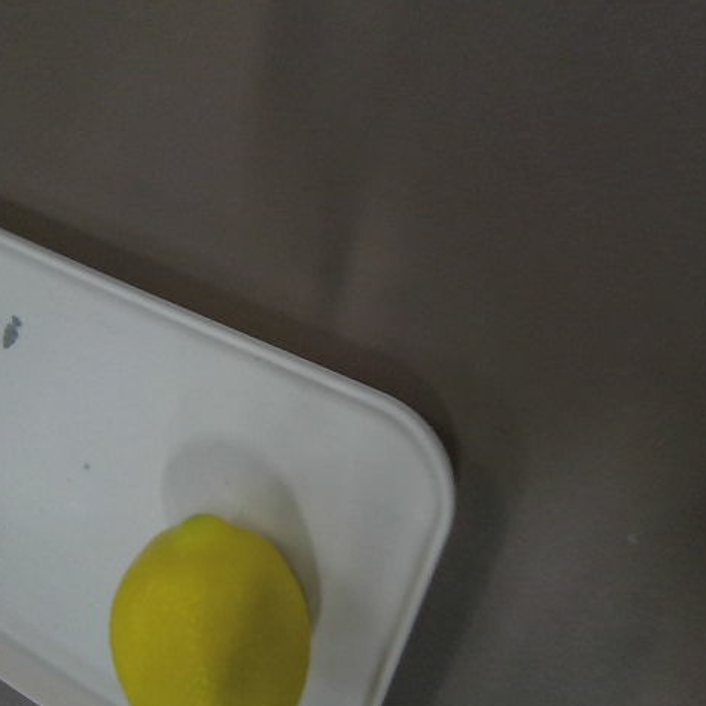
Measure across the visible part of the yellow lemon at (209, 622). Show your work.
Physical size ≈ 6.7 cm
Endpoints: (110, 622), (308, 622)
Apparent size = 308 - 110 = 198 px
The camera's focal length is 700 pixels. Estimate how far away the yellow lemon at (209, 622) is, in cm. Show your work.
Depth = focal length * physical size / apparent size = 700 * 6.7 / 198 = 23.7 cm
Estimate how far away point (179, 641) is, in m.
0.223
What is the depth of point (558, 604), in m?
0.230
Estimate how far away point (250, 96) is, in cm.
22.1
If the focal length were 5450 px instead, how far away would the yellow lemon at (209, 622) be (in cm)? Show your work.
Depth = focal length * physical size / apparent size = 5450 * 6.7 / 198 = 184.4 cm
